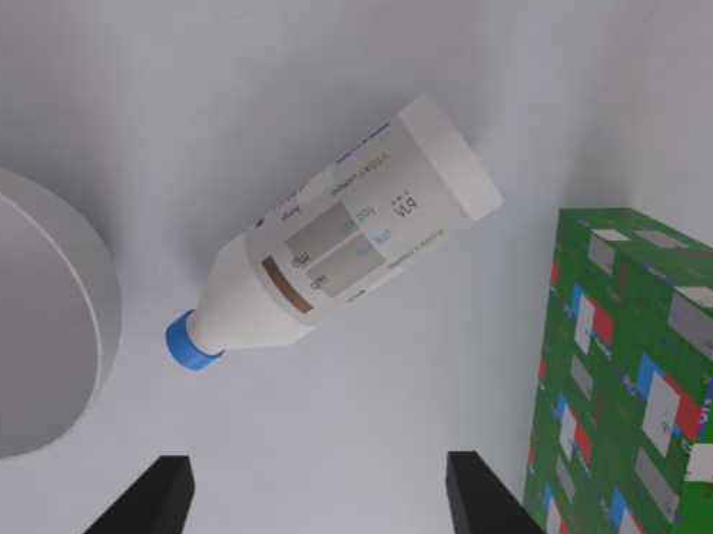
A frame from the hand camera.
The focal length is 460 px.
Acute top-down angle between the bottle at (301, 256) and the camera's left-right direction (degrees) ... 37°
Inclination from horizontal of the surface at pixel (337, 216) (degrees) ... 26°
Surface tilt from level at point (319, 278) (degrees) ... 7°
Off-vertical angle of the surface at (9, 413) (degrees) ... 21°
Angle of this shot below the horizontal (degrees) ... 68°
